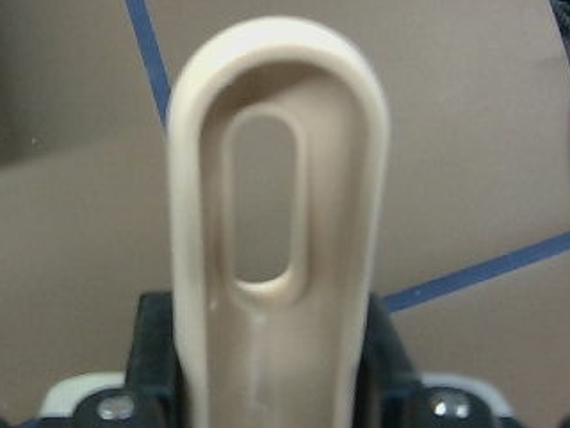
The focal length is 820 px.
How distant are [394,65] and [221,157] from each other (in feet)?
1.120

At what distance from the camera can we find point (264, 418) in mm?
156

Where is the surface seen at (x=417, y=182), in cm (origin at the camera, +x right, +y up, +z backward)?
(7.1, 1.7, -45.3)

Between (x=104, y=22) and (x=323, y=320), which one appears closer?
(x=323, y=320)

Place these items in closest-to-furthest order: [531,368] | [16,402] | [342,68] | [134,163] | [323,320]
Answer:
[342,68]
[323,320]
[16,402]
[134,163]
[531,368]

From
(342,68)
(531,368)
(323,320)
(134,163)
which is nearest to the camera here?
(342,68)

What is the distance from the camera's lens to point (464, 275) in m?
0.454

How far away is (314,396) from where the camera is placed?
0.152 m

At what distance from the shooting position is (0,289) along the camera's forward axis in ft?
1.194

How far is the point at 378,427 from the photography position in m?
0.127

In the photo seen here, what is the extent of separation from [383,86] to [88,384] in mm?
356

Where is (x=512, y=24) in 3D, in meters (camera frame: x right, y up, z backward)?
(0.132, 0.111, -0.490)

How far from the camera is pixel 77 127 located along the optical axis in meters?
0.385

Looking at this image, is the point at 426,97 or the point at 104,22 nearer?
the point at 104,22

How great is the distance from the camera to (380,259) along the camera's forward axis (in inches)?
17.23

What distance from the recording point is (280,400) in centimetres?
15.4

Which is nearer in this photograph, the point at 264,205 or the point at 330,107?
the point at 330,107

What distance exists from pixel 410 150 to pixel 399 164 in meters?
0.010

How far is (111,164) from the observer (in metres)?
0.389

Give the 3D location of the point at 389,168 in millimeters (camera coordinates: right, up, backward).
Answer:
(55, 25, -449)

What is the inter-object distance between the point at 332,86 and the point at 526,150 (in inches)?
14.97

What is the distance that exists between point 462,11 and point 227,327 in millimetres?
372

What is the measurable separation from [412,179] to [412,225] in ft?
0.083
